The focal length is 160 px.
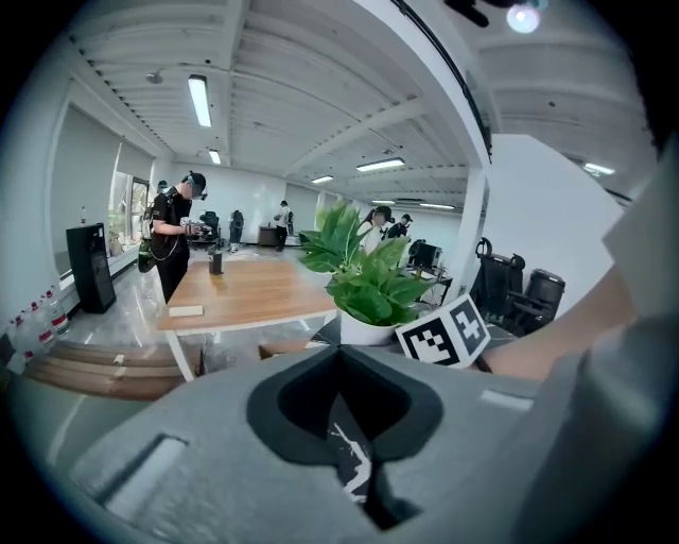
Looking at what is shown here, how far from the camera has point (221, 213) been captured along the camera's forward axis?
159.11 inches

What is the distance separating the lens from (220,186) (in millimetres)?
3766

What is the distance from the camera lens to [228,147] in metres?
2.581

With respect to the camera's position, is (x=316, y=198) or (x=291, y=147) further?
(x=316, y=198)

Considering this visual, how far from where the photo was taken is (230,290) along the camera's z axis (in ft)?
2.963

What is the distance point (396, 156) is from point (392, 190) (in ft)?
7.663

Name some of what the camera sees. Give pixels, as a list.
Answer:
- plant [365,282]

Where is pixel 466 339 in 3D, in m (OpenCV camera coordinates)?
(0.123, 0.068, 0.124)

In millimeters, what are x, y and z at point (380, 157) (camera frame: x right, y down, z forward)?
(914, -2470, 3077)

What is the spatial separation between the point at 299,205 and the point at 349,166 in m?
2.210

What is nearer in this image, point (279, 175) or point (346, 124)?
point (346, 124)

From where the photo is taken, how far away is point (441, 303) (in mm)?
2145

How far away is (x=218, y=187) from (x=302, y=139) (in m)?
3.020

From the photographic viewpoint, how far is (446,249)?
4664 mm

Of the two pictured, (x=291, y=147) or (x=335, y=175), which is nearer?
(x=291, y=147)

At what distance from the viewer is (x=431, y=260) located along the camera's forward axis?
9.896 ft

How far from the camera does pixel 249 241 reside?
4801 mm

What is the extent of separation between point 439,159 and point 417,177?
827mm
